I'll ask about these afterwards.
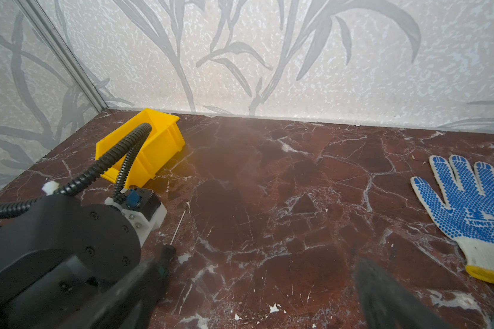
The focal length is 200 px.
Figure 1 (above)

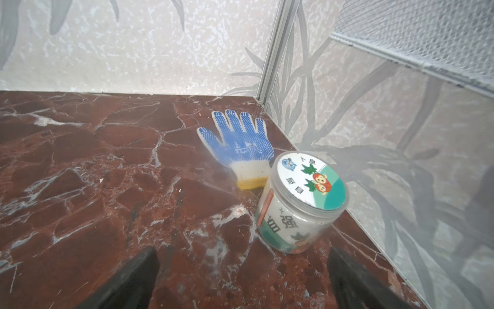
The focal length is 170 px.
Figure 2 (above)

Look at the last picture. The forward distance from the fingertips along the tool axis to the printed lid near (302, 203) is 2.5 inches.
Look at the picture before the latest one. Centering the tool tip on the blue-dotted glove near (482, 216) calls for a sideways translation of 13.8 inches right.
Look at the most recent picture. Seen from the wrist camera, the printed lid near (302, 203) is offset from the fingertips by 2.3 inches right.
